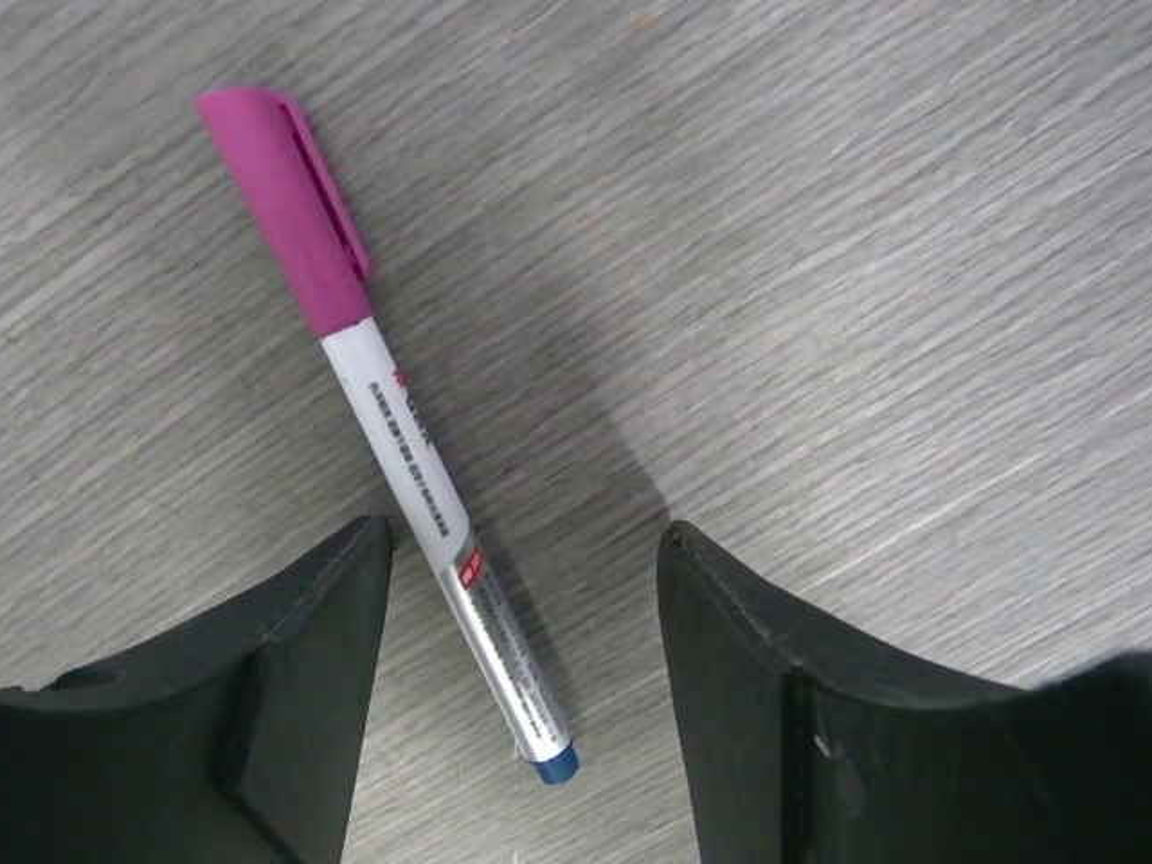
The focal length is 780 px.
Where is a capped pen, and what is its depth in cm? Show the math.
Position in the image: (402, 432)
Edges: (238, 86), (577, 768)
Size in pixels = √((577 − 238)² + (768 − 86)²) = 762 px
Physical size ≈ 13.9 cm
Distance = focal length × physical size ÷ size in pixels = 780 × 13.9 ÷ 762 = 14.2 cm
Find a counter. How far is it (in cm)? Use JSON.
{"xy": [949, 270], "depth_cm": 14.1}
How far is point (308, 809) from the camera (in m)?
0.10
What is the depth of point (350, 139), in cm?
13.2
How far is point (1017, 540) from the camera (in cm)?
15.5
